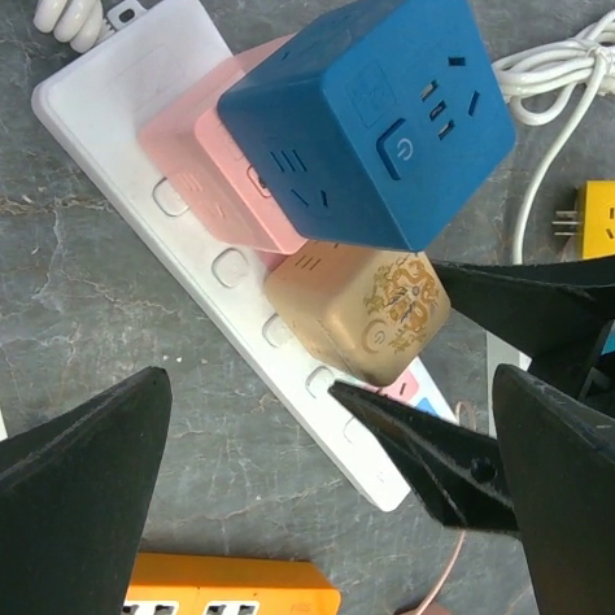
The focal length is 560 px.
**To shift the view from the blue cube plug toward the orange power strip, should the camera pan left or right?**
Left

**Viewing this photo on a small screen that starts at the top and scrolls down, which of the orange power strip or the blue cube plug comes into view first?**
The blue cube plug

**Rebuilding this photo as paper cutout layers, should the orange power strip be placed in front of the blue cube plug?**
No

**Pulled directly away from the camera, would the blue cube plug lead the way ahead of the orange power strip?**
No

**To bring the orange power strip horizontally closer to the blue cube plug, is moving it leftward in the image the wrong way?**
Yes

